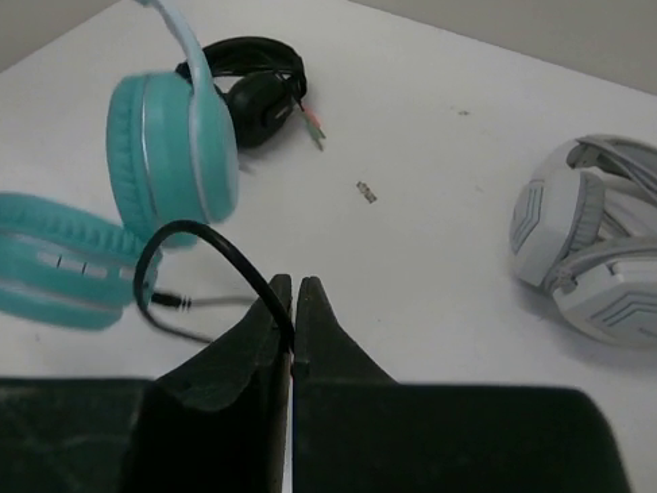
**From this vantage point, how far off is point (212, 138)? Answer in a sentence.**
Point (212, 138) sits 25 centimeters from the camera.

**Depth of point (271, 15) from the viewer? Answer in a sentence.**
Seen from the camera, point (271, 15) lies at a depth of 75 centimeters.

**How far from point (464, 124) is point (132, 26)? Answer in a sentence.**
The Euclidean distance from point (132, 26) to point (464, 124) measures 50 centimeters.

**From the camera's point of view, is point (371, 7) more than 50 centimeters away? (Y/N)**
Y

